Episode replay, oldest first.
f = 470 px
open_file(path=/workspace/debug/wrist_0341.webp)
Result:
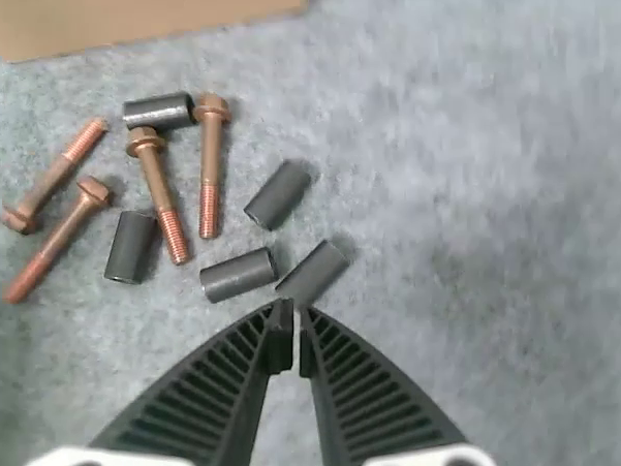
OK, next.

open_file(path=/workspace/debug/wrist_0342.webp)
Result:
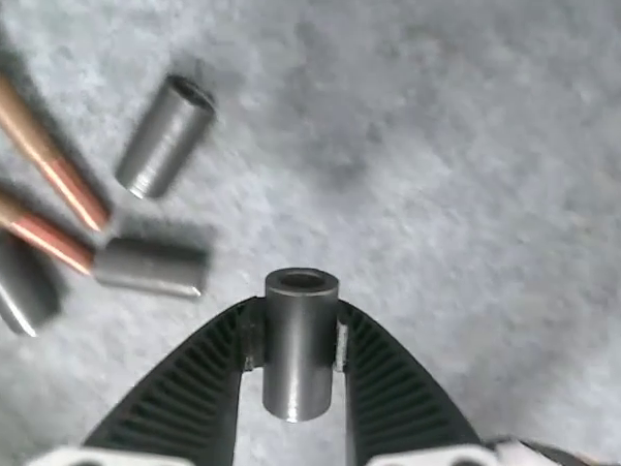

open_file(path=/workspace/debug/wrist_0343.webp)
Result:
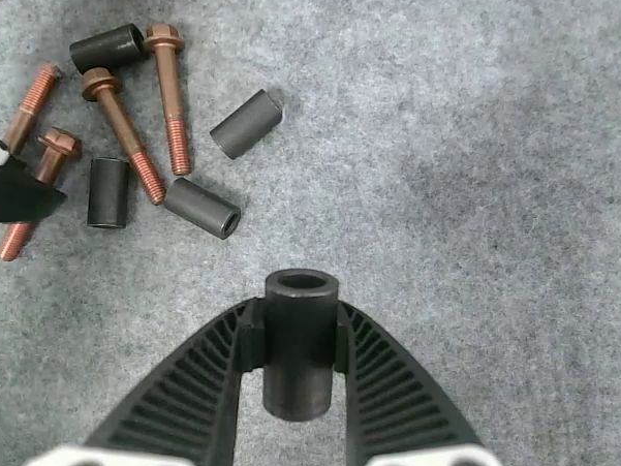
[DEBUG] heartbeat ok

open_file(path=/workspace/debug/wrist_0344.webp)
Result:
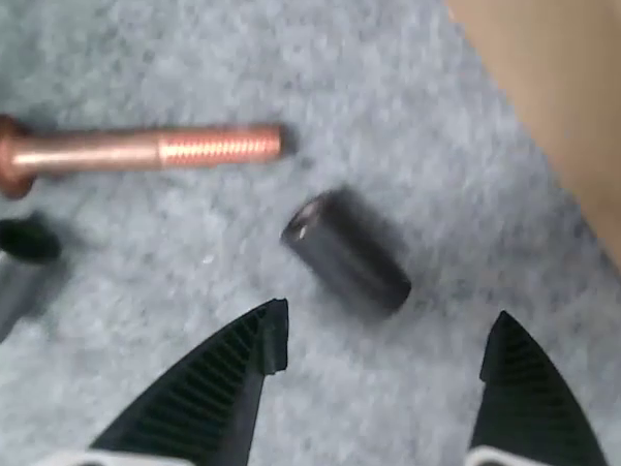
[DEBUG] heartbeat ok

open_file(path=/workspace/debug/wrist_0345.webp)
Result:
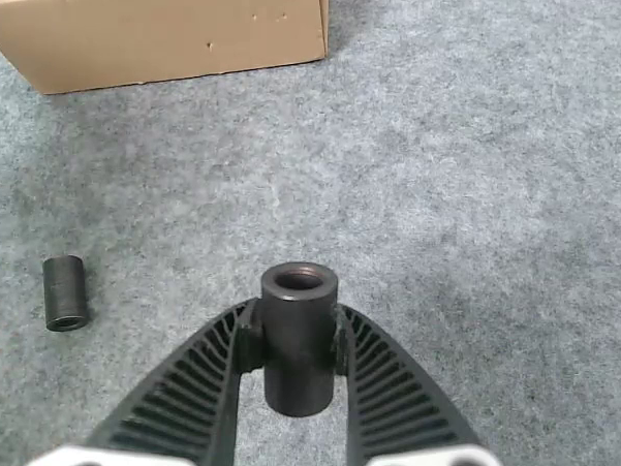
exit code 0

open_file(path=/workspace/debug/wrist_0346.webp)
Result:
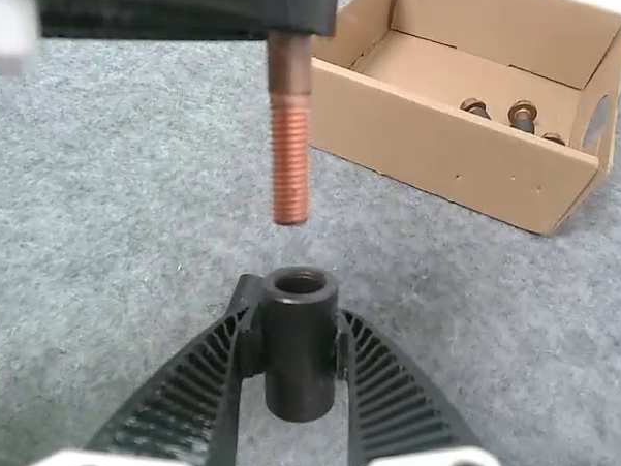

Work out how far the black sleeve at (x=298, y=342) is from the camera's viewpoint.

11.5 cm

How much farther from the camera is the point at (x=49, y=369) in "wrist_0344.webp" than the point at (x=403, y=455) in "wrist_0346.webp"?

7.3 cm

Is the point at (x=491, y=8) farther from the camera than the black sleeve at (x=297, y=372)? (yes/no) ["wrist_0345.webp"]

yes

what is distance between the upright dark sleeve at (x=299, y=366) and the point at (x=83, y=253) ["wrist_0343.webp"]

17.0 cm

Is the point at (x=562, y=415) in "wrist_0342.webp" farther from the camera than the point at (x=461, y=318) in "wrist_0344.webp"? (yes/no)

yes

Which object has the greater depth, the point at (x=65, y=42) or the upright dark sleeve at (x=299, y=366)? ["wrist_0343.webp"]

the point at (x=65, y=42)

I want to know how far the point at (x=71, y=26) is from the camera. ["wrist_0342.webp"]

13.1 cm

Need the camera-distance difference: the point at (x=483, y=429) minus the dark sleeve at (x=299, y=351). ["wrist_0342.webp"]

9.2 cm

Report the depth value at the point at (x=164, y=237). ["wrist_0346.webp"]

28.5 cm

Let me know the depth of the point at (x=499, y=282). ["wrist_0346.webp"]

28.2 cm

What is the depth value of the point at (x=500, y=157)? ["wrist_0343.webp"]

22.3 cm

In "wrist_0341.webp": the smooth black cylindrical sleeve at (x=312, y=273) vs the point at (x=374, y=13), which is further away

the point at (x=374, y=13)

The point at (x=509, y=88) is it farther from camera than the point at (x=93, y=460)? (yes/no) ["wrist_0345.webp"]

yes

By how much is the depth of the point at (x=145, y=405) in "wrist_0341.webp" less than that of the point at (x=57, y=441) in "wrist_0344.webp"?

7.6 cm

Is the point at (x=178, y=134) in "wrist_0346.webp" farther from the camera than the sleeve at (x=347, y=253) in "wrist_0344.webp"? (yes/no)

yes

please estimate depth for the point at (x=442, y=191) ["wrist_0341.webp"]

23.2 cm

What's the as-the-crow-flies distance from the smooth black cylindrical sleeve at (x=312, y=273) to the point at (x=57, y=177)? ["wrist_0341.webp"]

14.5 cm

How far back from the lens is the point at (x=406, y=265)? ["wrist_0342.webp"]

16.9 cm

